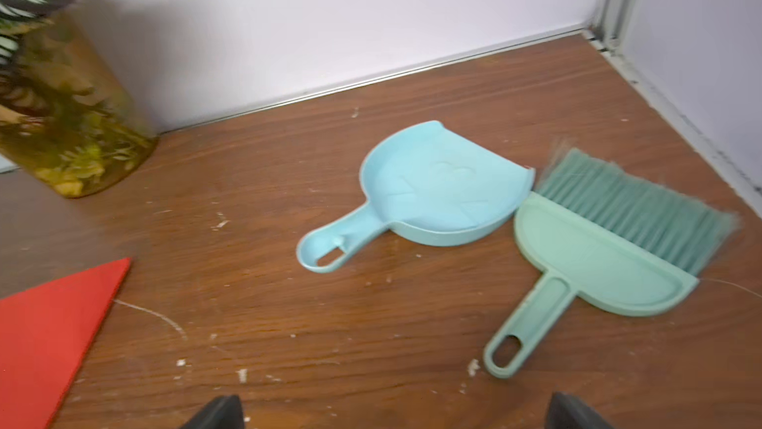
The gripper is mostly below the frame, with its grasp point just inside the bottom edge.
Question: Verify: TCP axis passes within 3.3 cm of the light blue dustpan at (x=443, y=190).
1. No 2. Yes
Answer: 1.

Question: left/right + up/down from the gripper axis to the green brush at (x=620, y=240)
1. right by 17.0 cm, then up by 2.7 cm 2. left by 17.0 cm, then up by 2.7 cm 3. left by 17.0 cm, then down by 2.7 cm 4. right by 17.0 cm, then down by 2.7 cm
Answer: 4.

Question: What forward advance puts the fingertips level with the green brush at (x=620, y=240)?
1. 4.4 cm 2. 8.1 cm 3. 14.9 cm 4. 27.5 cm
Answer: 3.

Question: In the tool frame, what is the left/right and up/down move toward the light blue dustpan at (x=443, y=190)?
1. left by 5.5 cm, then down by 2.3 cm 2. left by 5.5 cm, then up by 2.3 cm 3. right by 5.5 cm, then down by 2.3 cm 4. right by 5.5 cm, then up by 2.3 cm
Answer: 3.

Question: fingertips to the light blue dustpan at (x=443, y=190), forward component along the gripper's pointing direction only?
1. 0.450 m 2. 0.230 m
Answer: 2.

